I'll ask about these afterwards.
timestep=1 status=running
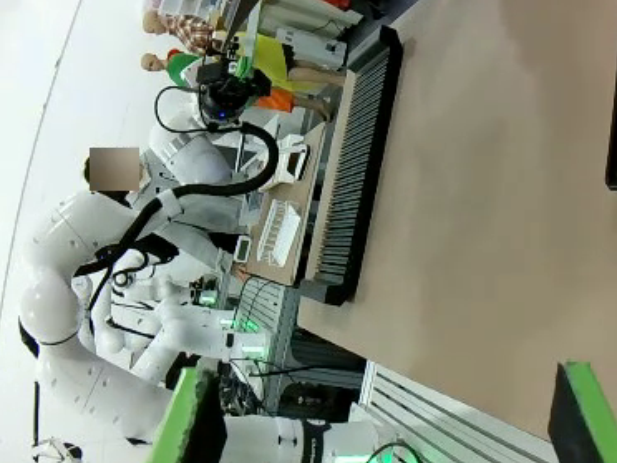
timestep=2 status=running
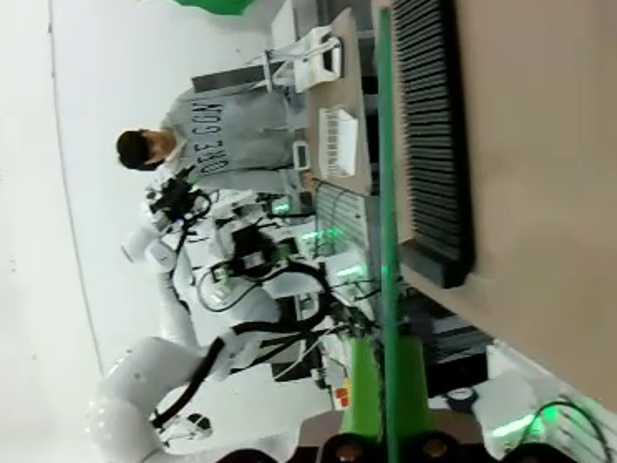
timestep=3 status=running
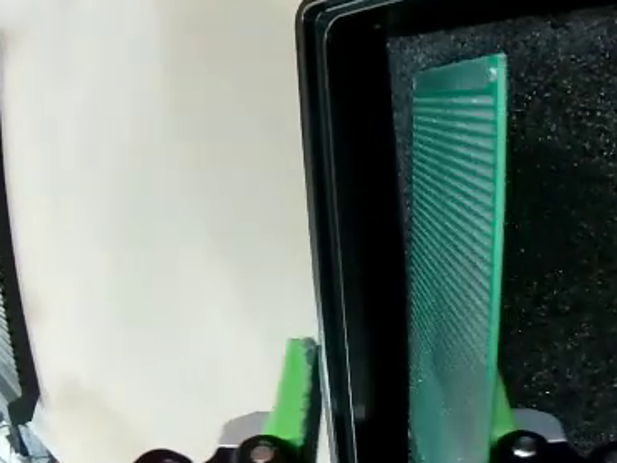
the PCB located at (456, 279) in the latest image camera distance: 0.134 meters.
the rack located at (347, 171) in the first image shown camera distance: 1.077 meters.
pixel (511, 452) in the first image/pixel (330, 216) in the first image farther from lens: Pixel (330, 216) in the first image.
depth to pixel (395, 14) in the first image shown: 4.038 meters.
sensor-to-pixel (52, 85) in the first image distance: 5.124 meters.
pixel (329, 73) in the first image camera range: 5.210 meters.
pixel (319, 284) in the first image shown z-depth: 1.012 meters.
